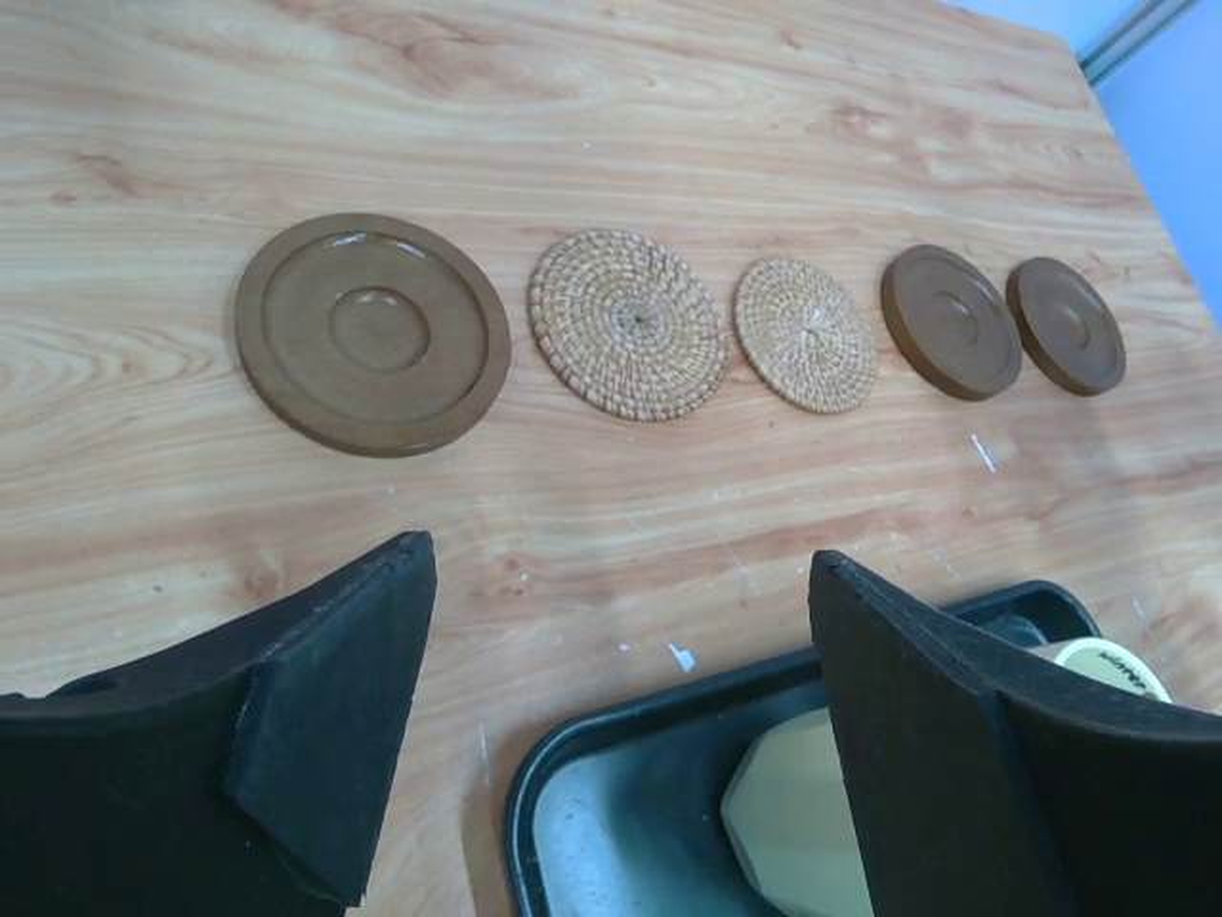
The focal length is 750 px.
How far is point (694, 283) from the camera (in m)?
0.395
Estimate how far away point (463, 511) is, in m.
0.303
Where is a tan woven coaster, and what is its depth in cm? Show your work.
Position in the image: (625, 325)
Endpoints: (560, 243), (694, 407)
Apparent size = √((694 - 560)² + (407 - 243)²) = 212 px
True size ≈ 10.5 cm
Depth = focal length × true size / apparent size = 750 × 10.5 / 212 = 37.1 cm
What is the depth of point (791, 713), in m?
0.332
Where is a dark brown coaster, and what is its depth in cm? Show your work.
Position in the image: (371, 325)
Endpoints: (237, 335), (508, 335)
Apparent size = 508 - 237 = 271 px
True size ≈ 10.7 cm
Depth = focal length × true size / apparent size = 750 × 10.7 / 271 = 29.6 cm
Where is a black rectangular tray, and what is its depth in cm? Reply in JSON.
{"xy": [613, 810], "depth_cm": 28.3}
